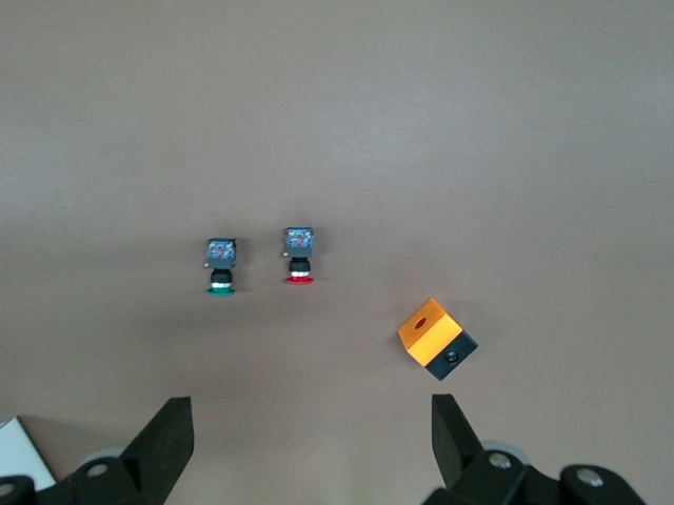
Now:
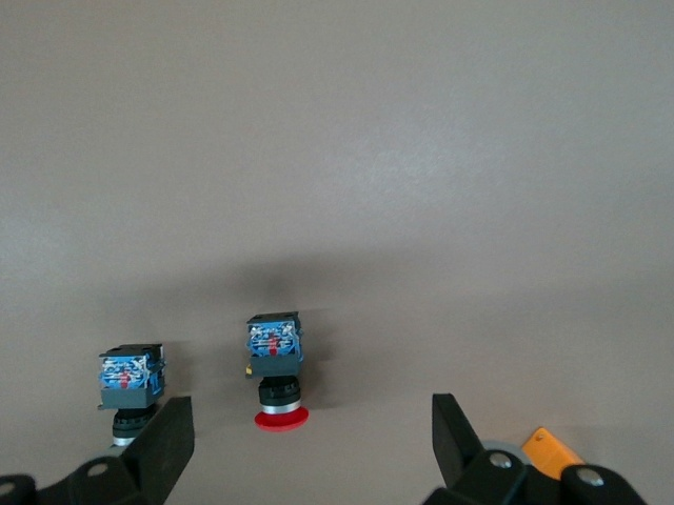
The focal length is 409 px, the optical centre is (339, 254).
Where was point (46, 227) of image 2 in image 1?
[178, 169]
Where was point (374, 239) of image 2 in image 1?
[355, 192]
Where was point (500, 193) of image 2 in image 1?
[422, 174]
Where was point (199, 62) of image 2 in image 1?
[271, 88]
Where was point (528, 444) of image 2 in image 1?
[423, 307]
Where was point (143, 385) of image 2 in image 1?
[230, 257]
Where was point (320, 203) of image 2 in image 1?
[329, 170]
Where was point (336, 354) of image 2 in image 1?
[330, 251]
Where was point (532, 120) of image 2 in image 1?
[442, 137]
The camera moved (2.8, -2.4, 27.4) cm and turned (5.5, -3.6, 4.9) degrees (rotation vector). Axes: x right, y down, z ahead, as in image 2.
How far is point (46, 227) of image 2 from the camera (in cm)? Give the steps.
In image 1: (178, 169)
Lens distortion: small
Without the rotation = (178, 169) rotated by (-5.5, 3.6, -4.9) degrees = (204, 223)
Disparity in x = 204 - 46 = 158 px
Pixels from centre = 204 - 339 = -135 px
Depth = (focal length × move right - pixels from centre × move ahead) / disparity = (409 × 2.8 - (-135) × 27.4) / 158 = (1145.2 - (-3699)) / 158 = 4844.2 / 158 = 30.7 cm
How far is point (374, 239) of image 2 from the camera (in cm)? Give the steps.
In image 1: (355, 192)
Lens distortion: small
Without the rotation = (355, 192) rotated by (-5.5, 3.6, -4.9) degrees = (377, 229)
Disparity in y = 229 - 239 = -10 px
Pixels from centre = 229 - 254 = -25 px
Depth = (focal length × move down - pixels from centre × move ahead) / disparity = (409 × (-2.4) - (-25) × 27.4) / (-10) = (-981.6 - (-685)) / (-10) = -296.6 / (-10) = 29.7 cm
